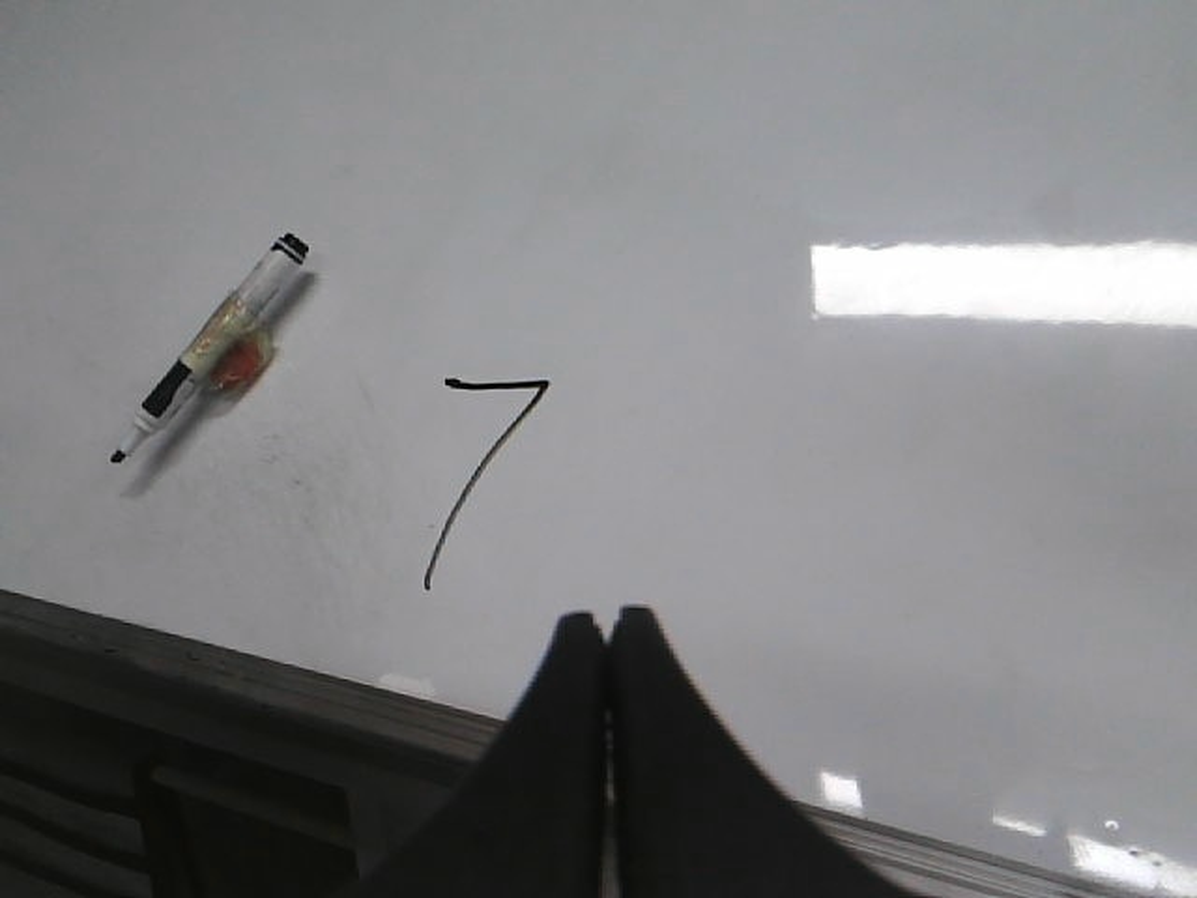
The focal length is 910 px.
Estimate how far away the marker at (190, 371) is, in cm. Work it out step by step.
Real size: about 13.9 cm
Opposite edges: (114, 463), (301, 239)
Size in pixels = sqrt((301 - 114)^2 + (463 - 239)^2) = 292 px
Depth = focal length * real size / size in pixels = 910 * 13.9 / 292 = 43.3 cm
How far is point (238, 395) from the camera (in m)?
0.46
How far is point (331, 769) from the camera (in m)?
0.41
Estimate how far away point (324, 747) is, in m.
0.39
